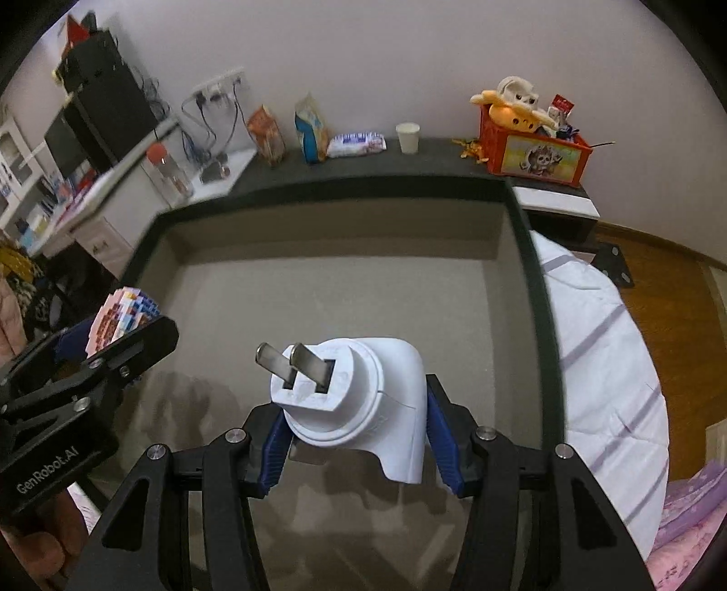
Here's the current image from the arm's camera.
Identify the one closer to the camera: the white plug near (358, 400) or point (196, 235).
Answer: white plug near (358, 400)
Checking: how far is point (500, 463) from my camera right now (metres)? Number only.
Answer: 0.060
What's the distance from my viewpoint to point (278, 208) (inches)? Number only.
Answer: 7.2
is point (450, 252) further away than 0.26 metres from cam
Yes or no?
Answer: no
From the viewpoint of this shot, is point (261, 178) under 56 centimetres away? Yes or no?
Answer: no
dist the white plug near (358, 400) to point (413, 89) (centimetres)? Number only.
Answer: 98.2
